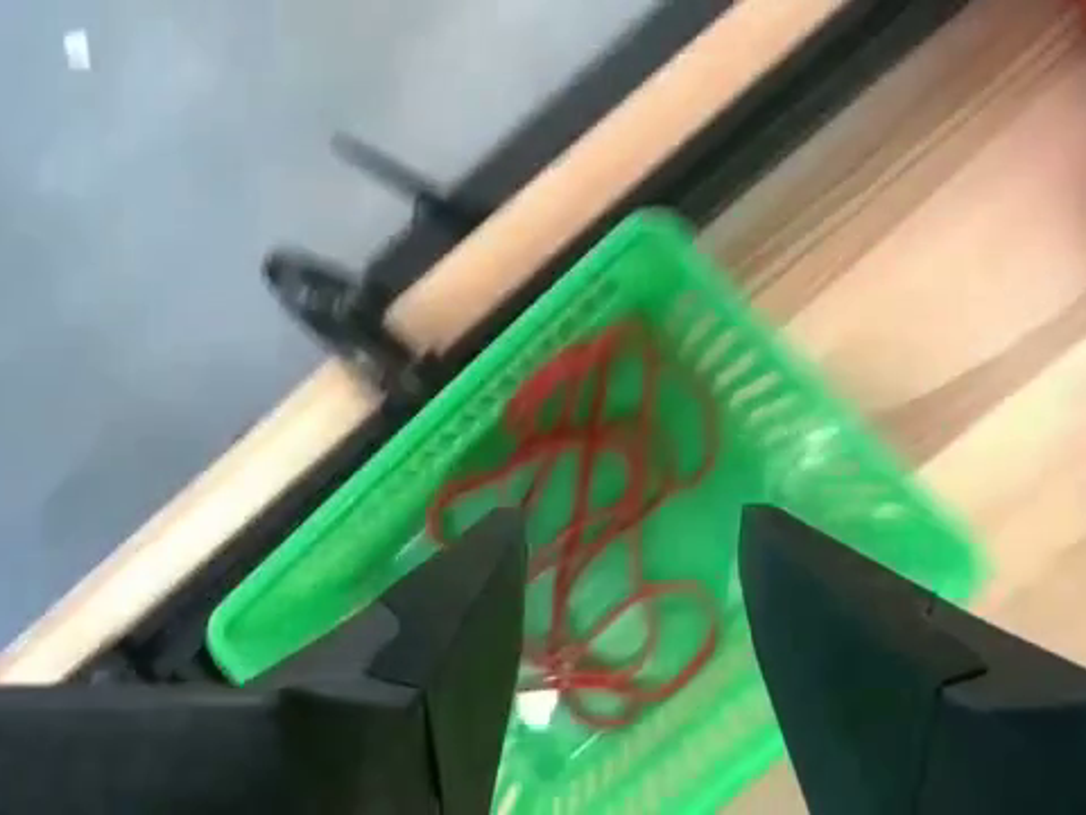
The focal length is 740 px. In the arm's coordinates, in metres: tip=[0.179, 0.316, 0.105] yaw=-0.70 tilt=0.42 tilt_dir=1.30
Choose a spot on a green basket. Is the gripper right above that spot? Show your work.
Green basket: pixel (673, 779)
Where the gripper would land: (677, 489)
Gap right in the image ≈ 0.000 m
Gap up in the image ≈ -0.072 m
Image right, in the arm's axes = (cos(yaw), sin(yaw)) = (cos(-0.70), sin(-0.70)) = (0.765, -0.644)
Image up, in the arm's axes = (-sin(yaw), cos(yaw)) = (0.644, 0.765)
Move = gap right * image right + gap up * image up = 0.000 * (0.765, -0.644) + (-0.072) * (0.644, 0.765) = (-0.046, -0.055) m
Target = tip + move = (0.179, 0.316) + (-0.046, -0.055) = (0.133, 0.261) m
Length of the move = sqrt((-0.046)^2 + (-0.055)^2) = 0.072 m
Lined up (within 0.02 m)? 0.072 >= 0.02, so no
